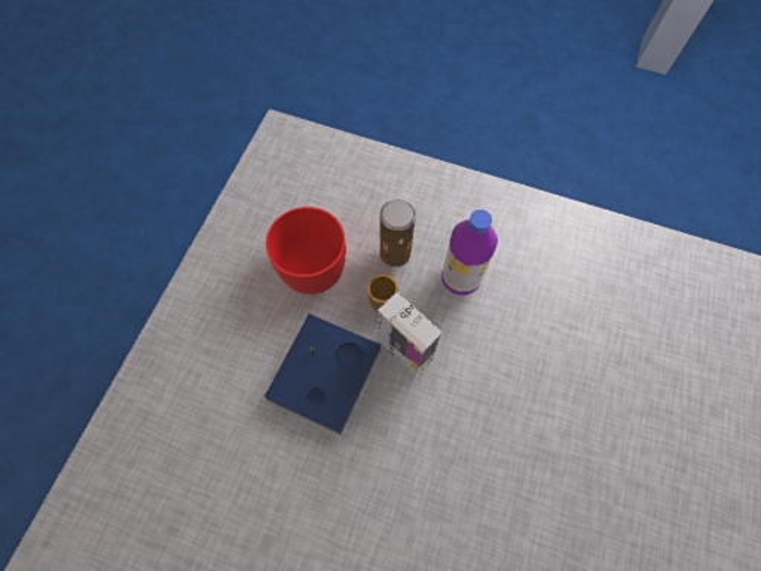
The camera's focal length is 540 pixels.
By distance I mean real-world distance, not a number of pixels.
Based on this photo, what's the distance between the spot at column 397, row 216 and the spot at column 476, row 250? 126 mm.
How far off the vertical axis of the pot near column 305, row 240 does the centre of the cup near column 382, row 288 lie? 134 mm.
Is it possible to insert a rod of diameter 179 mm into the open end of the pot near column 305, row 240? No.
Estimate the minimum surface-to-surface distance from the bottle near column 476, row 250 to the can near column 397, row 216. 57 mm.
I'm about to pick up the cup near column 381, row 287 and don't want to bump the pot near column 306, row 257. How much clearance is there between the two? 50 mm.
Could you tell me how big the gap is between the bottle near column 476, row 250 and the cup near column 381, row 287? 80 mm.
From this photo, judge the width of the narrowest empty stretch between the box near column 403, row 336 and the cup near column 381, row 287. 22 mm.
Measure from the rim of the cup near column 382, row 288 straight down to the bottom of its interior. 41 mm.
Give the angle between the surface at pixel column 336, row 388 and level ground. 0 deg.
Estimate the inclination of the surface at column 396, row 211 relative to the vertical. 90 deg.
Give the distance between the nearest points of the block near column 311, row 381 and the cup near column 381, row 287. 56 mm.
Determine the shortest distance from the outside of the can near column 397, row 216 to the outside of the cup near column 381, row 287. 34 mm.
